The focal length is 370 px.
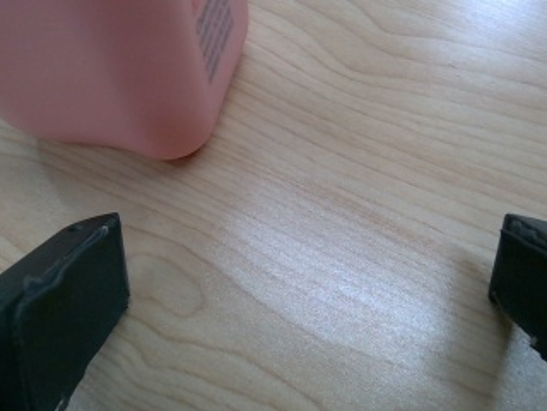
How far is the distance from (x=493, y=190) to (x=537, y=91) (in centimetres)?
4.6

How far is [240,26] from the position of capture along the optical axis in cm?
11.7

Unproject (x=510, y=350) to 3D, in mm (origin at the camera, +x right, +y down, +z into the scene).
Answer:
(58, 35, 90)

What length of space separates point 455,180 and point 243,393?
3.30 inches

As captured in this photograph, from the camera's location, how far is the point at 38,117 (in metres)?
0.10

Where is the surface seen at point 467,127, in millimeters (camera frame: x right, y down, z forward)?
(63, -25, 120)

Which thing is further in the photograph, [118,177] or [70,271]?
[118,177]

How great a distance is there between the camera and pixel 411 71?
13.1cm

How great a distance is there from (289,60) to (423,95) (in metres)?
0.05

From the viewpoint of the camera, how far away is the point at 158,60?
7.7cm

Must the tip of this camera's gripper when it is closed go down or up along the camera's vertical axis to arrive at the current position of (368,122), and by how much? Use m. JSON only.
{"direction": "up", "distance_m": 0.033}

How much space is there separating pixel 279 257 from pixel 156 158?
45 millimetres

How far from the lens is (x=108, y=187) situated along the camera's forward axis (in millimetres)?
111

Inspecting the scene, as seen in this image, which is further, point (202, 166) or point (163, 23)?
point (202, 166)

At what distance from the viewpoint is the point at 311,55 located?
0.440ft

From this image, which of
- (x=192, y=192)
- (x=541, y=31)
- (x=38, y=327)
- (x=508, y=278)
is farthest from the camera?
(x=541, y=31)

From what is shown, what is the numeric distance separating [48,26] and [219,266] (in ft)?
0.21

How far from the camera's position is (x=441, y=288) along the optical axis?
9.7 cm

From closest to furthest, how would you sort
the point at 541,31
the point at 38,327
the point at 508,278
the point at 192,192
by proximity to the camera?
1. the point at 38,327
2. the point at 508,278
3. the point at 192,192
4. the point at 541,31

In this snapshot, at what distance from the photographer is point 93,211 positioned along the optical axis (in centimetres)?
10.8

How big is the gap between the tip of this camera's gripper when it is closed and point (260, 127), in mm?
35

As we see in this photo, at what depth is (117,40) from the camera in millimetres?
71

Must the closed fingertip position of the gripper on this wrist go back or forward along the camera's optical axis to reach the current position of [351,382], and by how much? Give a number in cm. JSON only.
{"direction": "back", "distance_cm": 2.5}

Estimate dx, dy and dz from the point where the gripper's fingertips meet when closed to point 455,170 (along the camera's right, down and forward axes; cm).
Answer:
(4.6, -1.7, 0.0)

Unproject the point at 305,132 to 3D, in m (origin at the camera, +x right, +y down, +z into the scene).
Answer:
(0.010, -0.023, 0.119)

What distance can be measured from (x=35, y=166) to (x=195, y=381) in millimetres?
82

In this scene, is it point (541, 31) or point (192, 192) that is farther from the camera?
point (541, 31)
